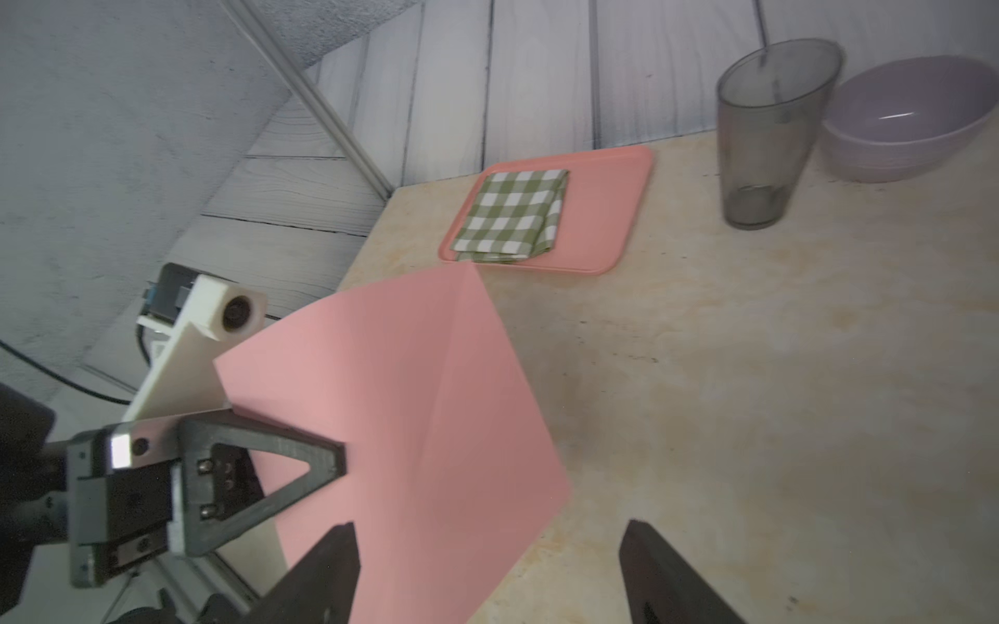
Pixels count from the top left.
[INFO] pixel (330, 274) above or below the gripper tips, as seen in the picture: Above.
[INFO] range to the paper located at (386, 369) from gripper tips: 10.7 cm.
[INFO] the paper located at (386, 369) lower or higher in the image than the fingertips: Higher.
